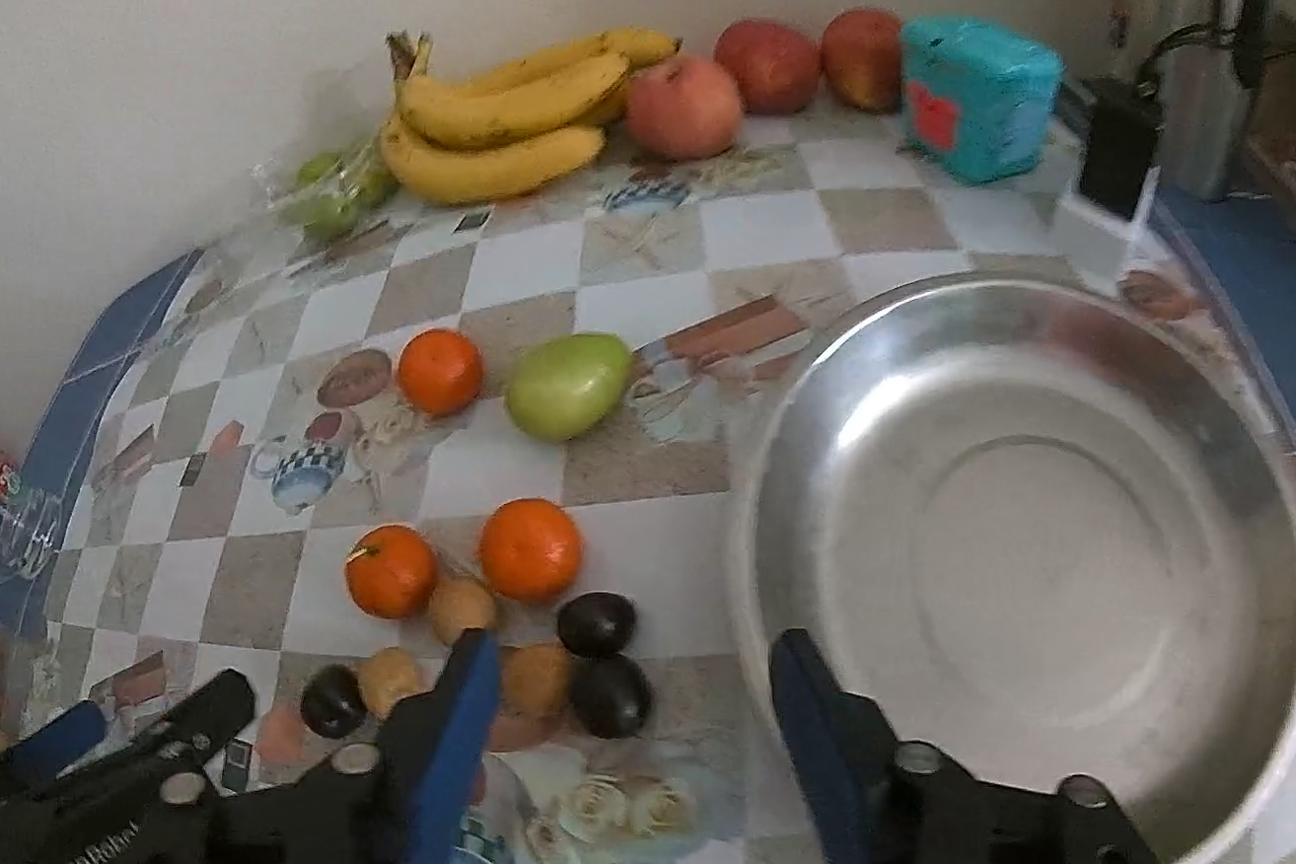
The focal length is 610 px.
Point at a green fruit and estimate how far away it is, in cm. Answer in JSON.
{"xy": [569, 382], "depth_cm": 23.0}
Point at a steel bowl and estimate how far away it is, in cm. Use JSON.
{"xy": [1024, 528], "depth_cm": 18.9}
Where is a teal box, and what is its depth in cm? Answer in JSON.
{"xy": [979, 88], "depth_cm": 23.0}
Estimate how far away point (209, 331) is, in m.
0.390
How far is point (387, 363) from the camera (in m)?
0.311
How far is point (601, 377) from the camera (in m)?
0.233
